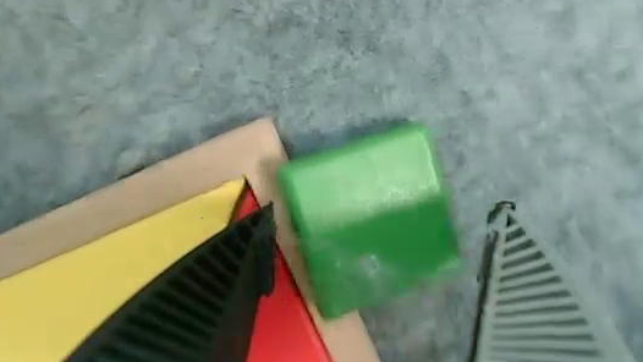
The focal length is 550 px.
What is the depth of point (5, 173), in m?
0.14
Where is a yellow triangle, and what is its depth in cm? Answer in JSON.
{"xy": [20, 324], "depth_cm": 13.5}
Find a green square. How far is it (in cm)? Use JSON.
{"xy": [367, 201], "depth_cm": 12.0}
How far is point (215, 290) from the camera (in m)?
0.10
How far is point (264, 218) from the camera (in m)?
0.12
